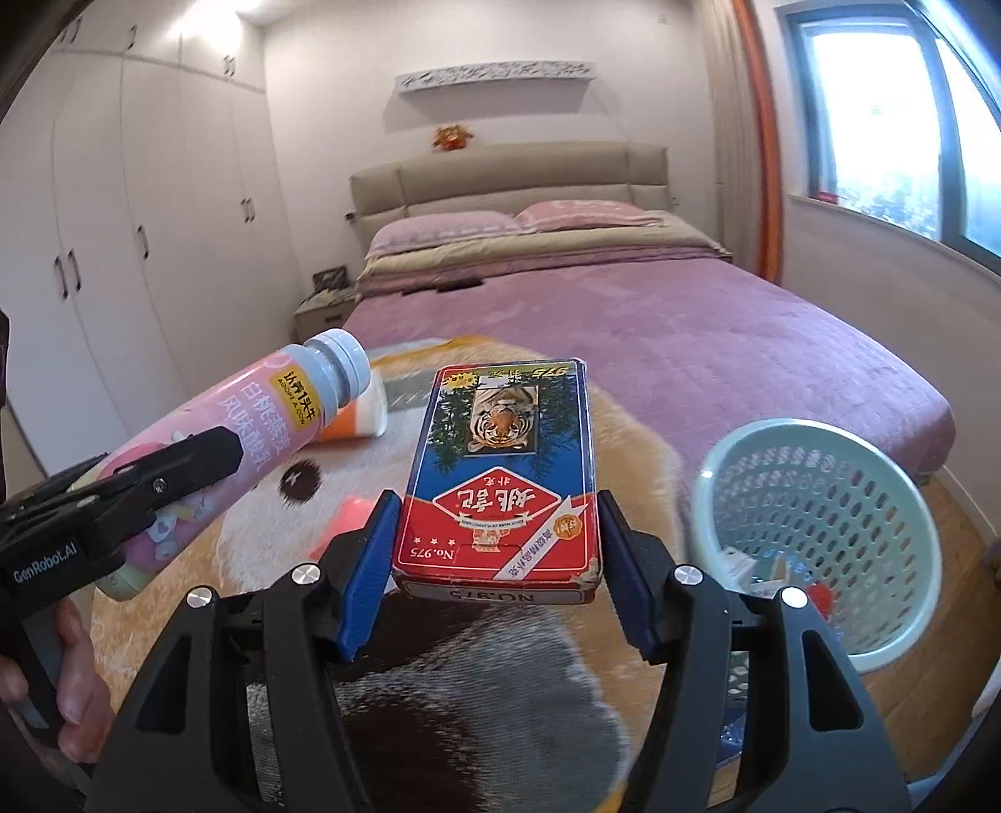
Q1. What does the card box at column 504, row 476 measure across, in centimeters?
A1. Measured across, the card box at column 504, row 476 comes to 5.9 centimeters.

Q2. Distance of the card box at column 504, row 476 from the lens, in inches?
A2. The card box at column 504, row 476 lies at roughly 4.7 inches from the camera.

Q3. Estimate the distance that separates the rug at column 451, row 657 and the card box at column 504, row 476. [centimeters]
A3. Between the rug at column 451, row 657 and the card box at column 504, row 476, the distance is 13.4 centimeters.

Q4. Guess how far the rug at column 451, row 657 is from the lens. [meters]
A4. From the lens, the rug at column 451, row 657 is about 0.179 meters away.

